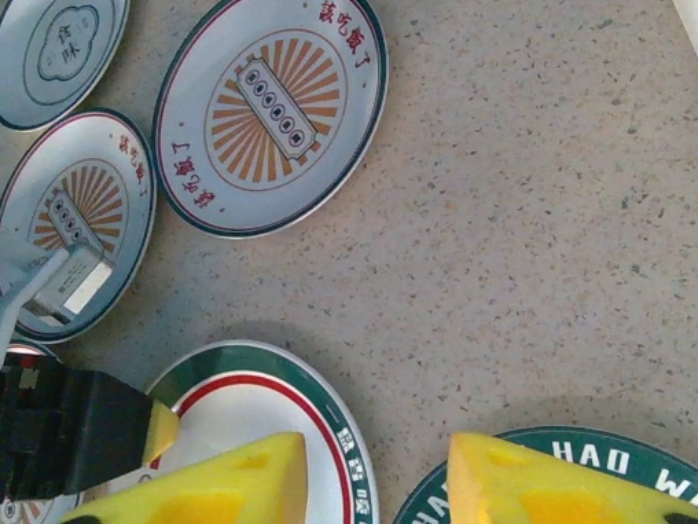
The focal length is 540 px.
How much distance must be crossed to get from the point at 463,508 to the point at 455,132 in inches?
9.59

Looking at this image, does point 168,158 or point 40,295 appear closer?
point 40,295

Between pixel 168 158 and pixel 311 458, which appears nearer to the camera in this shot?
pixel 311 458

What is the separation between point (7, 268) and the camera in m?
0.31

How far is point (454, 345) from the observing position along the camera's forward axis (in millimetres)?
272

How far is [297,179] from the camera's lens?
0.33 meters

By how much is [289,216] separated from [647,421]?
210 mm

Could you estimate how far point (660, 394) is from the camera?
226mm

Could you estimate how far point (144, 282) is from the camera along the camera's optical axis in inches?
14.96

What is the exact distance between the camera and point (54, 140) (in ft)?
1.45

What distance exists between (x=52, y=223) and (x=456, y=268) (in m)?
0.33

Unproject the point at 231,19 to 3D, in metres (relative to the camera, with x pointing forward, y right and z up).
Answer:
(0.373, -0.081, 0.167)

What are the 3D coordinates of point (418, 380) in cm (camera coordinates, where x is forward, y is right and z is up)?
(27.7, 3.6, -6.1)

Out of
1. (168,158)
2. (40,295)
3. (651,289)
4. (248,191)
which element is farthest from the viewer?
(168,158)

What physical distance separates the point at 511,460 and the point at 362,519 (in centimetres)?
21.4

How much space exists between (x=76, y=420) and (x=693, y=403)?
281 millimetres

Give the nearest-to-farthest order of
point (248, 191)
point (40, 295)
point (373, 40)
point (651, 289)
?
point (651, 289)
point (40, 295)
point (373, 40)
point (248, 191)

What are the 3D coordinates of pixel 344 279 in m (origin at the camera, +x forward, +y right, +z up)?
(0.308, -0.002, -0.010)

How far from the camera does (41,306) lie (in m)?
0.28

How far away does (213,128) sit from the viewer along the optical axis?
14.60 inches

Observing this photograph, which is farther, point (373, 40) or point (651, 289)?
point (373, 40)

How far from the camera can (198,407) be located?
0.34 metres

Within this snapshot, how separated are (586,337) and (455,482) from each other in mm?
184
